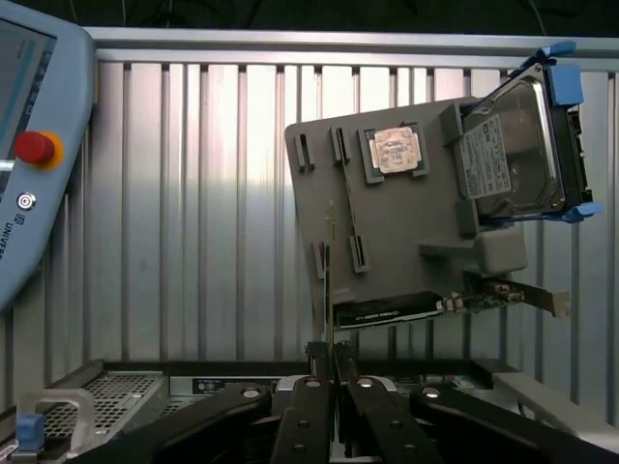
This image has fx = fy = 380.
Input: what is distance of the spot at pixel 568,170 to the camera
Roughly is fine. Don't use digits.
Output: two hundred fifty millimetres
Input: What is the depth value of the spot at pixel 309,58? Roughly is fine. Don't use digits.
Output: four hundred one millimetres
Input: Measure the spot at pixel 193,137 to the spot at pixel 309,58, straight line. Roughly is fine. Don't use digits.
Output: one hundred forty-seven millimetres
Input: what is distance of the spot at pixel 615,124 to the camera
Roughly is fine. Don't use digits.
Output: four hundred nine millimetres
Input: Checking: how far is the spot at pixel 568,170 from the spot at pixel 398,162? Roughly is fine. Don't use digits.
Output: one hundred fifty-seven millimetres
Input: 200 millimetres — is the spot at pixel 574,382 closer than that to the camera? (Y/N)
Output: N
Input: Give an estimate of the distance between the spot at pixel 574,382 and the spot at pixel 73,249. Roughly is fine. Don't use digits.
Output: five hundred forty-five millimetres
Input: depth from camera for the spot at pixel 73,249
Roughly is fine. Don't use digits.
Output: three hundred eighty-eight millimetres
